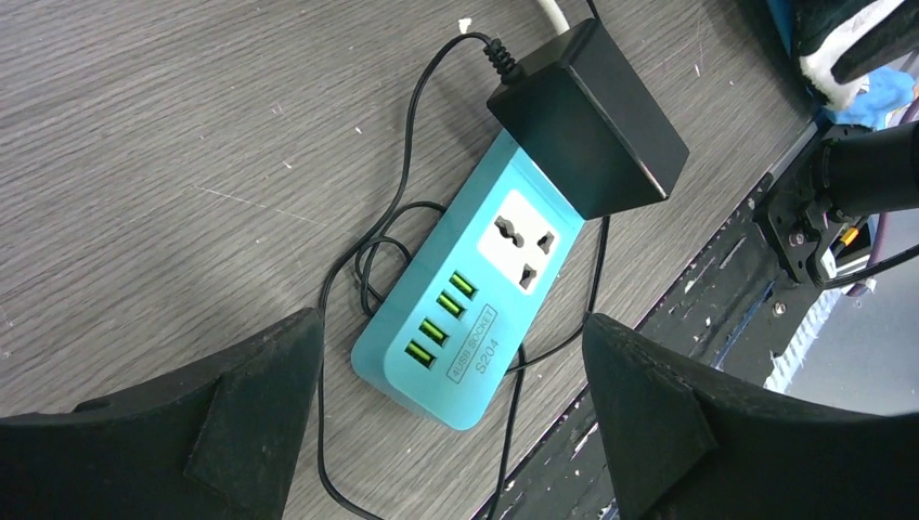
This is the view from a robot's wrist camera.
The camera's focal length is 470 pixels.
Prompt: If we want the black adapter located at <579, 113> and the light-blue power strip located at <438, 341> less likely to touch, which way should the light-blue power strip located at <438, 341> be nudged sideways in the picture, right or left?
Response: left

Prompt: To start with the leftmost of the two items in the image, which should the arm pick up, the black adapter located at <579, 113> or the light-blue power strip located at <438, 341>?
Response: the light-blue power strip

